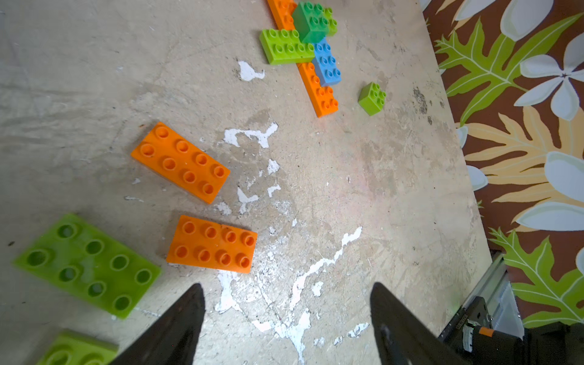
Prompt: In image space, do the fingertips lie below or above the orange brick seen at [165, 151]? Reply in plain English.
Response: The fingertips appear below the orange brick seen at [165, 151] in the picture.

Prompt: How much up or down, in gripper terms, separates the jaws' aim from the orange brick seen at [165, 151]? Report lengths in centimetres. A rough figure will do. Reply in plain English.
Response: Jog 4 cm up.

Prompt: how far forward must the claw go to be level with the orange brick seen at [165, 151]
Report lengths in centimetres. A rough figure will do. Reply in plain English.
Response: Looks like 8 cm.

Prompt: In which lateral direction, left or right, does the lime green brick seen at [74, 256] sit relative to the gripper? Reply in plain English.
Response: Left.

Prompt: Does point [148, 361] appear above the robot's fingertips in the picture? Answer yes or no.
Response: No.

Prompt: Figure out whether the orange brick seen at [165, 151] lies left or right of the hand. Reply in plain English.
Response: Left!

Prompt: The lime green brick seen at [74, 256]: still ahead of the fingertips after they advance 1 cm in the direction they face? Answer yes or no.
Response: yes

